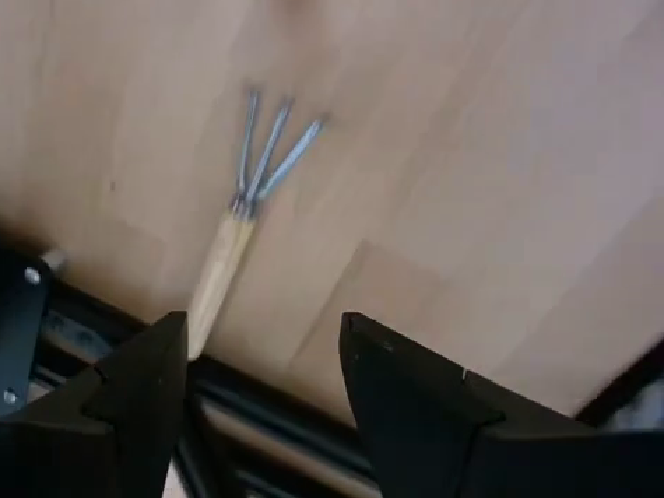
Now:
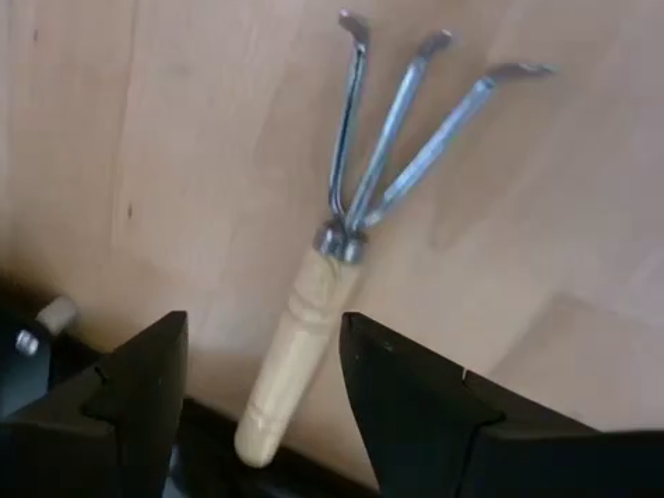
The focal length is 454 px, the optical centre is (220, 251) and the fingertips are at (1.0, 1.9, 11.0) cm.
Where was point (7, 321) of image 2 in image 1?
[16, 260]
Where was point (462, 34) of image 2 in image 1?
[309, 93]
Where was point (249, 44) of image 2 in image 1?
[195, 86]
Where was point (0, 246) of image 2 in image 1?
[12, 207]
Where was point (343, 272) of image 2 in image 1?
[243, 228]
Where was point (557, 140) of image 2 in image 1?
[356, 155]
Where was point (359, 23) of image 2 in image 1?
[255, 83]
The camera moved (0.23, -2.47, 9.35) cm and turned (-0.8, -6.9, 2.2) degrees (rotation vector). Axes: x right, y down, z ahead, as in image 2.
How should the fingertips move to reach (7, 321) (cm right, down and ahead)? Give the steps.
Match in image 1: (16, 260)
Lens distortion: small
Without the rotation = (16, 260) rotated by (0.8, 6.9, -2.2) degrees = (79, 260)
Parallax in x = 79 - 7 = 72 px
Pixels from centre = 79 - 220 = -141 px
Depth = (focal length * move right - pixels from centre * move ahead) / parallax = (454 * 0.23 - (-141) * 9.35) / 72 = (104.42 - (-1318.35)) / 72 = 1422.77 / 72 = 19.8 cm
Right of the camera = (x - centre x) * depth / focal length = (7 - 220) * 19.8 / 454 = -9.3 cm
Down from the camera = (y - centre y) * depth / focal length = (321 - 251) * 19.8 / 454 = 3.1 cm
Offset = (right, down, depth) - fingertips = (-9.3, 3.1, 19.8) - (1.0, 1.9, 11.0) = (-10.3, 1.2, 8.8) cm
Between the fingers? no
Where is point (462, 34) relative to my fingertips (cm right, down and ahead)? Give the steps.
Match in image 1: (309, 93)
Lens distortion: small
Without the rotation = (309, 93) rotated by (0.8, 6.9, -2.2) degrees = (361, 76)
Parallax in x = 361 - 462 = -101 px
Pixels from centre = 361 - 220 = 141 px
Depth = (focal length * move right - pixels from centre * move ahead) / parallax = (454 * 0.23 - 141 * 9.35) / (-101) = (104.42 - 1318.35) / (-101) = -1213.93 / (-101) = 12.0 cm
Right of the camera = (x - centre x) * depth / focal length = (462 - 220) * 12.0 / 454 = 6.4 cm
Down from the camera = (y - centre y) * depth / focal length = (34 - 251) * 12.0 / 454 = -5.7 cm
Offset = (right, down, depth) - fingertips = (6.4, -5.7, 12.0) - (1.0, 1.9, 11.0) = (5.4, -7.6, 1.0) cm
Between the fingers? no
